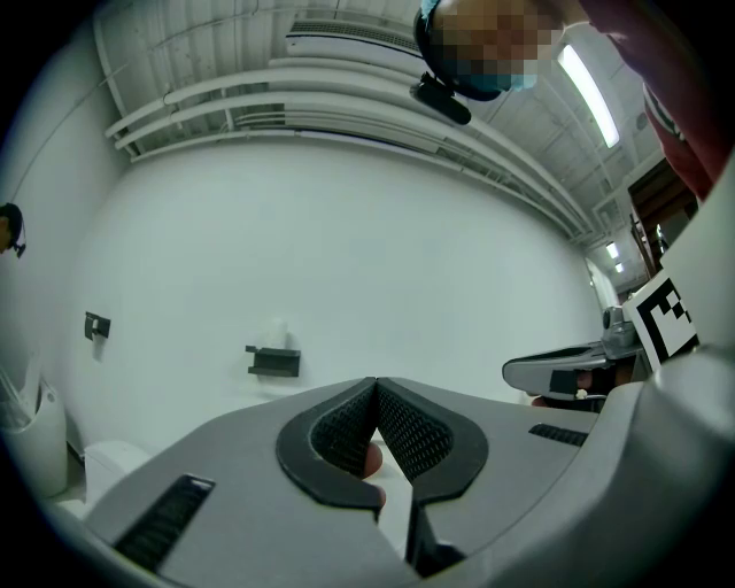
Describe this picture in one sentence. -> A fisheye view over a gray gripper with dark textured jaws shows a white-walled room with overhead pipes, a second gripper at the right and people partly in view.
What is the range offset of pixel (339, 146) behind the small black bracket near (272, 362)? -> The depth offset of pixel (339, 146) relative to the small black bracket near (272, 362) is 56 centimetres.
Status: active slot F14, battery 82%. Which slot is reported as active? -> The active slot is F14.
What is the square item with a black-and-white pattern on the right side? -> It is a printed visual marker, like the tags used for tracking.
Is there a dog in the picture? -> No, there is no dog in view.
